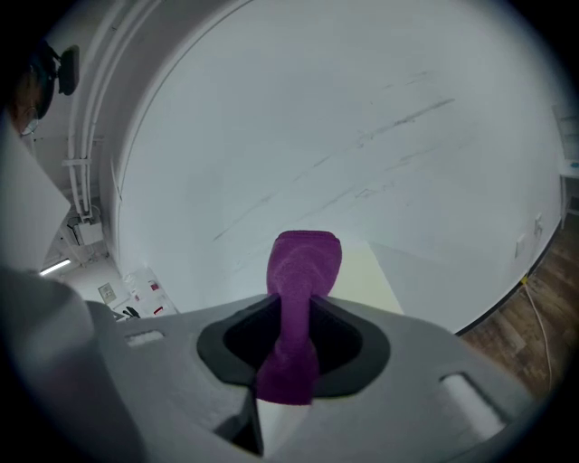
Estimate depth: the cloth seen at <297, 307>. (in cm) Roughly 8.4 centimeters.
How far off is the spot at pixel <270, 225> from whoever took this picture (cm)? Roughly 45.3 centimeters.
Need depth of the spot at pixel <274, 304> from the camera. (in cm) Roughly 7.9 centimeters.
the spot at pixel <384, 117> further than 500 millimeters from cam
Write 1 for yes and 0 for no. 0
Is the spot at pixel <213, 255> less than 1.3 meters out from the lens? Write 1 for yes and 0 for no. 1
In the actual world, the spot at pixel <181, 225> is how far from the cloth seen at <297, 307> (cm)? Roughly 78.1 centimeters.
